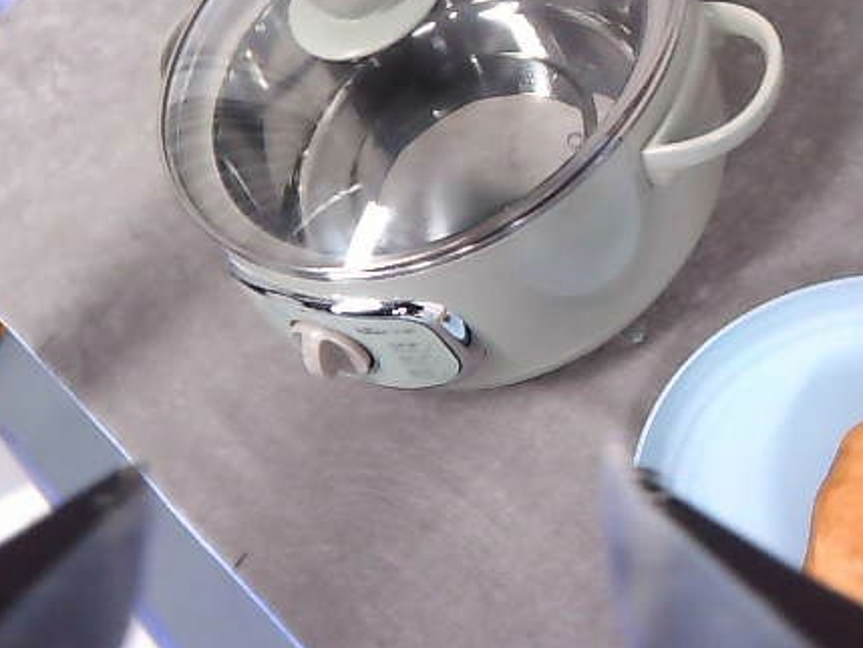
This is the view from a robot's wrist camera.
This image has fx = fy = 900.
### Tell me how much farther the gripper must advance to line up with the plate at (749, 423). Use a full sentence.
To be level with the plate at (749, 423), the gripper must still advance 0.230 meters.

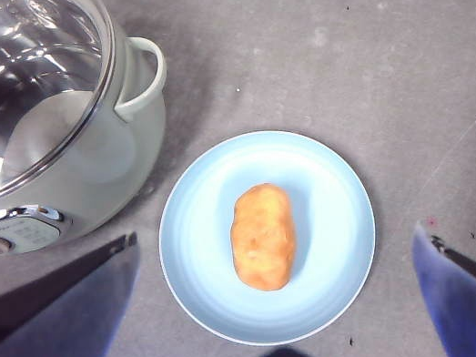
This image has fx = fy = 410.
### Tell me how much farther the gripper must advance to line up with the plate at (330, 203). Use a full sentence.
To be level with the plate at (330, 203), the gripper must still advance 0.246 meters.

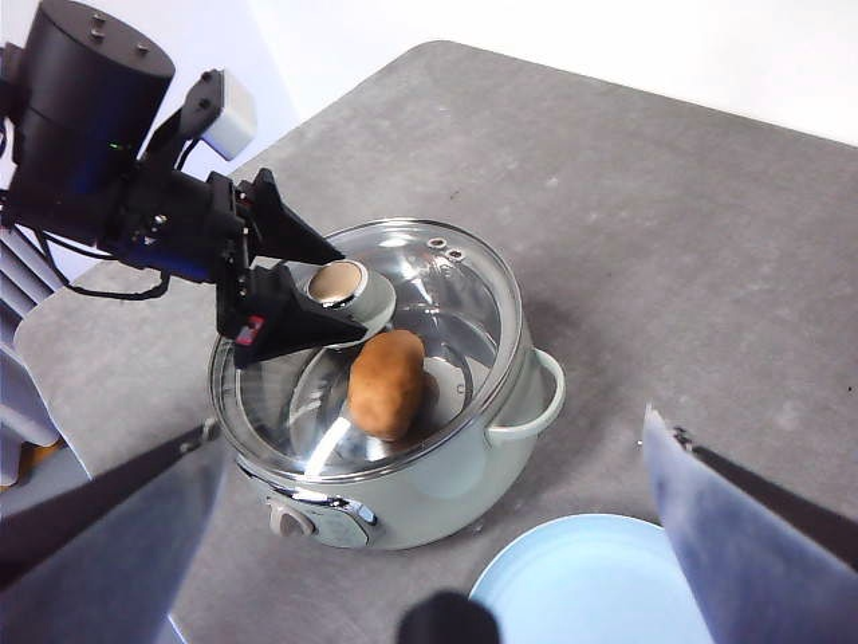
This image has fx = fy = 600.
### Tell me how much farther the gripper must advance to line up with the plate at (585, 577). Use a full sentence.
To be level with the plate at (585, 577), the gripper must still advance 0.219 meters.

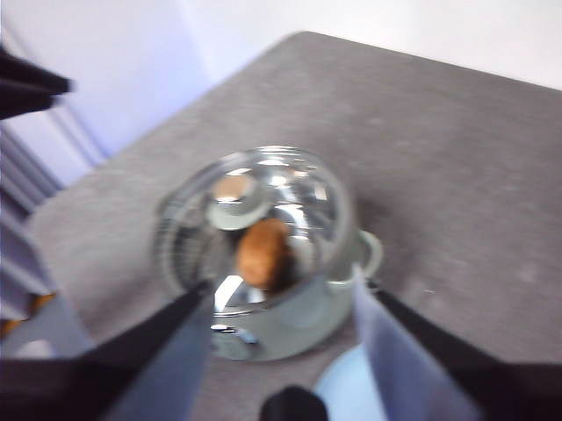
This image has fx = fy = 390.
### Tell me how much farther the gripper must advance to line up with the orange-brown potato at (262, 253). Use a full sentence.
To be level with the orange-brown potato at (262, 253), the gripper must still advance 0.294 meters.

